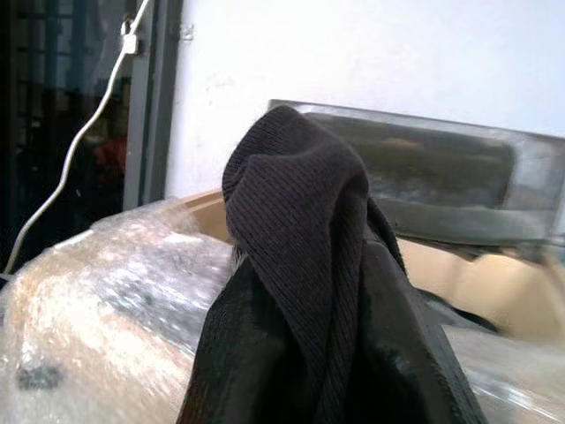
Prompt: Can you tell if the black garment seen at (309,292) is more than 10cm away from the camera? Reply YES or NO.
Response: NO

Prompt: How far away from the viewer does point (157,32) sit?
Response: Approx. 77.1cm

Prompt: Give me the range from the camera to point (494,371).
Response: Approx. 23.2cm

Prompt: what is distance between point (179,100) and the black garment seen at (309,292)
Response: Approx. 87.4cm

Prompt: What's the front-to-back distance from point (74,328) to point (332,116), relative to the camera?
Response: Approx. 29.7cm

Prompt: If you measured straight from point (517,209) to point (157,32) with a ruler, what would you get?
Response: Approx. 75.6cm

